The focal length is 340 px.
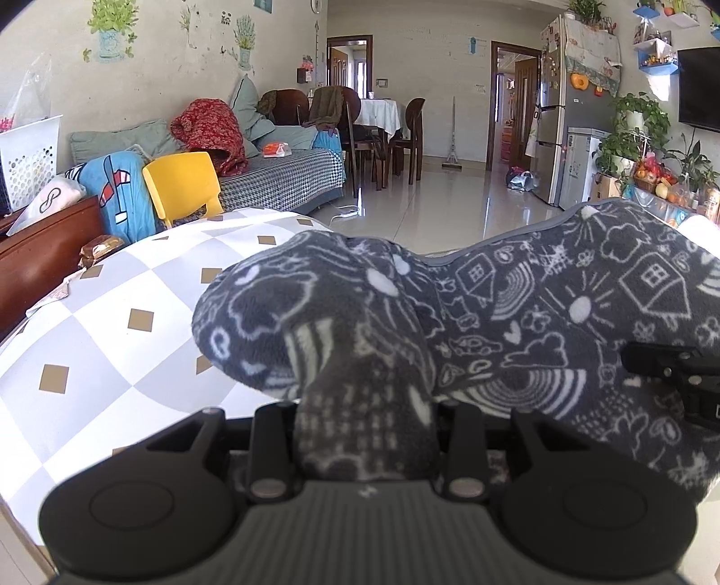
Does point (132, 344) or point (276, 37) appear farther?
point (276, 37)

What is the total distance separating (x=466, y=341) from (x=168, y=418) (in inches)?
13.89

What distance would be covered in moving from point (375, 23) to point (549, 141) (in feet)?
10.239

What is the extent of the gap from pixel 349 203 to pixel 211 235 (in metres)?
1.586

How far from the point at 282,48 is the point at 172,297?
2.862m

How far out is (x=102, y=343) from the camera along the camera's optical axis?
0.387m

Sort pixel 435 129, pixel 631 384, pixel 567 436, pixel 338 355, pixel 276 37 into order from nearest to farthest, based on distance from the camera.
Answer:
pixel 567 436
pixel 338 355
pixel 631 384
pixel 276 37
pixel 435 129

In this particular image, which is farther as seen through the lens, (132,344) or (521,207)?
(521,207)

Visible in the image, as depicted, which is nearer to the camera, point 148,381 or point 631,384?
point 631,384

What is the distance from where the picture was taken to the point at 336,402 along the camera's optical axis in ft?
0.293

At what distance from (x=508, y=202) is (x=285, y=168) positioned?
2062 mm

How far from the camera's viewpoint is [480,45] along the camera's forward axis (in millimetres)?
3391

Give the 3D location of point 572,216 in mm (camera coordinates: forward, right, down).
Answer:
(206, 150, -69)

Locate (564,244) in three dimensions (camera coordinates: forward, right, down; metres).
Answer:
(0.199, 0.135, -0.045)

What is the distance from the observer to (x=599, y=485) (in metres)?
0.051

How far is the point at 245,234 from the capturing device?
74.8cm

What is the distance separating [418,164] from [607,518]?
3264 mm

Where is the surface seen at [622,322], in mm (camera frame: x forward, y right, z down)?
(153, 147, 7)

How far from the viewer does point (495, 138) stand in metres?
3.903

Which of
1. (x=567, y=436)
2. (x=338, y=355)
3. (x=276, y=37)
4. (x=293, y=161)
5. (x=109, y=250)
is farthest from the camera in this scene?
(x=276, y=37)

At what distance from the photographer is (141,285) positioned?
50.4 cm

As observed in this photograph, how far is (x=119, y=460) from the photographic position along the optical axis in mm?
55

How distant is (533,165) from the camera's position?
296.2 centimetres
